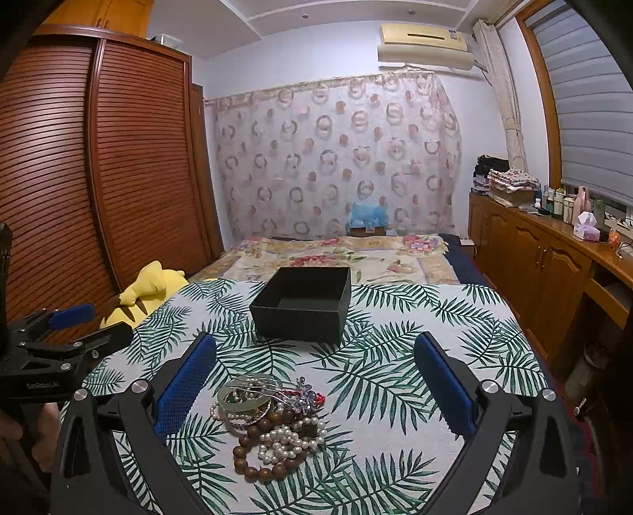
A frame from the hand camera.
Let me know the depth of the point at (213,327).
0.386 metres.
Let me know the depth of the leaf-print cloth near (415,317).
0.350 metres.
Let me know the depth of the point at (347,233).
2.172 metres.
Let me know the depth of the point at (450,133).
1.678 metres.
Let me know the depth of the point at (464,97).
1.501 metres.
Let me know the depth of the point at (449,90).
1.510 metres.
